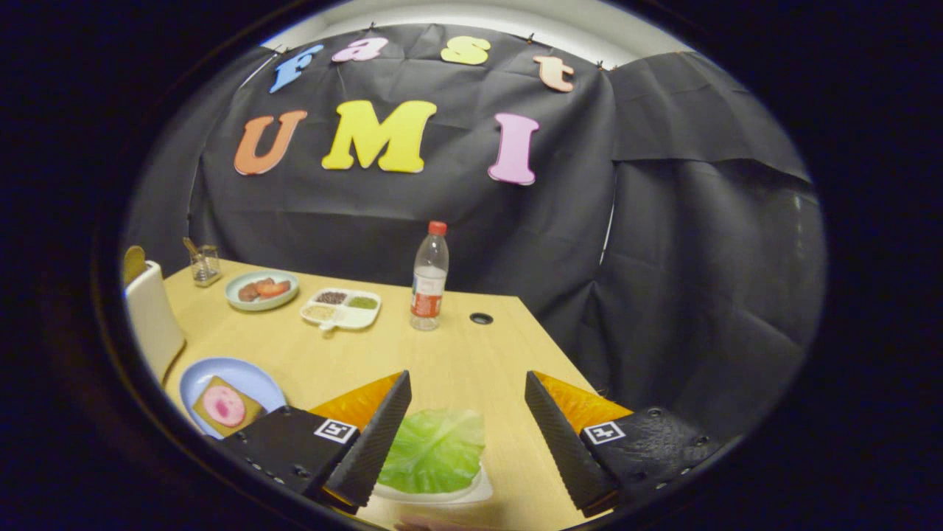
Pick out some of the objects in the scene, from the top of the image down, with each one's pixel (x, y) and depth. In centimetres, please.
yellow letter: [359, 125], 57.3 cm
clear plastic bottle: [431, 263], 42.4 cm
white divided tray: [328, 306], 43.6 cm

